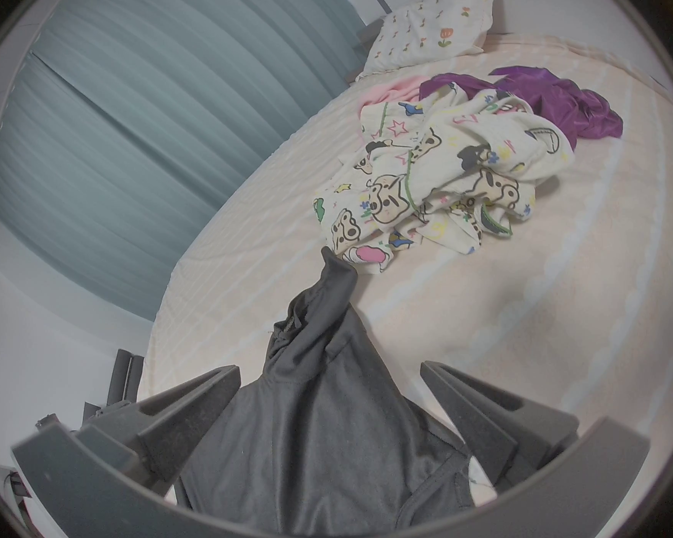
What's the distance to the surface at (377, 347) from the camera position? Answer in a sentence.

The estimated depth of the surface at (377, 347) from the camera is 6.5 inches.

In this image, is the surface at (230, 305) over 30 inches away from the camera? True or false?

False

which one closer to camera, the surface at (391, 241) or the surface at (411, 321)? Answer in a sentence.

Looking at the surface at (391, 241) and the surface at (411, 321), the camera sits closer to the surface at (411, 321).

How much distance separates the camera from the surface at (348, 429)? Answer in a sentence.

The photo places the surface at (348, 429) at a depth of 5.4 inches.

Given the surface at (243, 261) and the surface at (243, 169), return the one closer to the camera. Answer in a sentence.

Between the surface at (243, 261) and the surface at (243, 169), the one that comes first in depth is the surface at (243, 261).

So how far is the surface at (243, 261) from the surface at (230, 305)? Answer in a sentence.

The distance separating the surface at (243, 261) and the surface at (230, 305) is roughly 4.3 inches.

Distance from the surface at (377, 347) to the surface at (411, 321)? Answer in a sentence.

As the crow flies, the surface at (411, 321) to the surface at (377, 347) is 1.4 inches.

